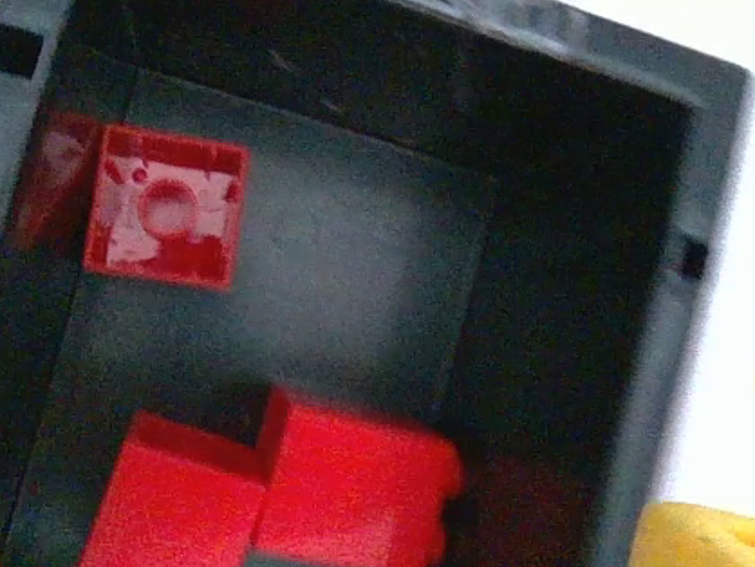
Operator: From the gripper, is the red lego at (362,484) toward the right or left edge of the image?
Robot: right
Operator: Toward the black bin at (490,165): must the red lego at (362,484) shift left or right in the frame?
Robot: right
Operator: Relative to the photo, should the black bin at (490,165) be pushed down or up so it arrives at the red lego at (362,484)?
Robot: down
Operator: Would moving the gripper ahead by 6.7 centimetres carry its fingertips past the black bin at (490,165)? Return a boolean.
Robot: false
